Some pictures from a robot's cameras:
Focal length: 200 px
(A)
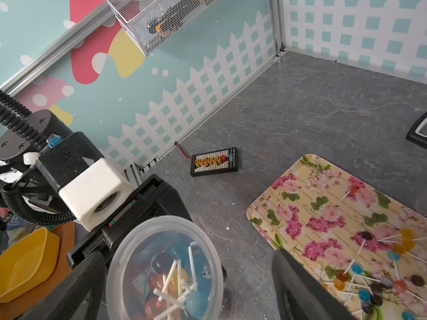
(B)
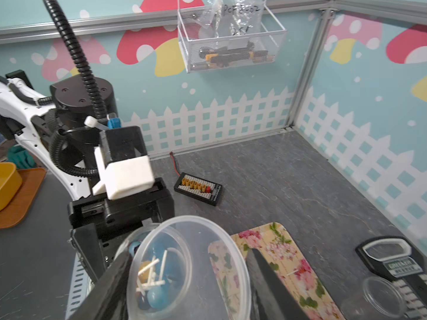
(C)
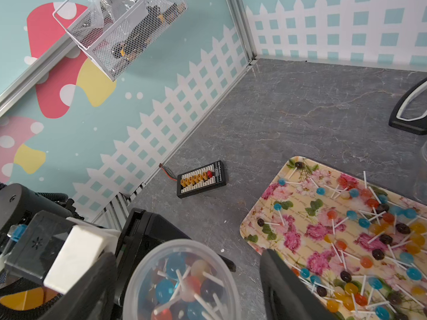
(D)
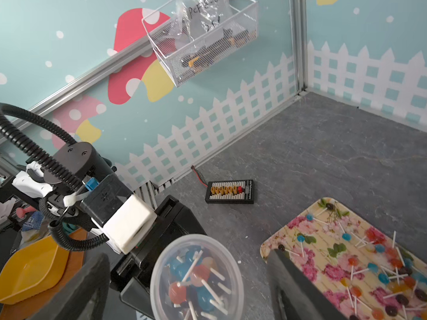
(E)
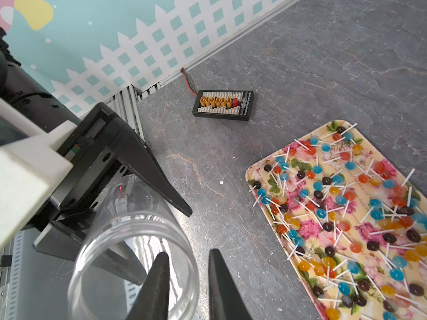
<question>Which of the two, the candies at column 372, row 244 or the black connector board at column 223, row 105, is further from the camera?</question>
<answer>The black connector board.</answer>
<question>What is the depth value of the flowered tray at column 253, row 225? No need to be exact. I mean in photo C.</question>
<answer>About 45 centimetres.</answer>
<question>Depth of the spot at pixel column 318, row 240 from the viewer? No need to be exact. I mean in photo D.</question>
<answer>About 51 centimetres.</answer>
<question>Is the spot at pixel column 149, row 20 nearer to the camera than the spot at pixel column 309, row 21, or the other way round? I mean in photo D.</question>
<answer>The spot at pixel column 149, row 20.</answer>
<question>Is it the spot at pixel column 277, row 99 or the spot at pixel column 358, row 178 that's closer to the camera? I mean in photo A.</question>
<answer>The spot at pixel column 358, row 178.</answer>
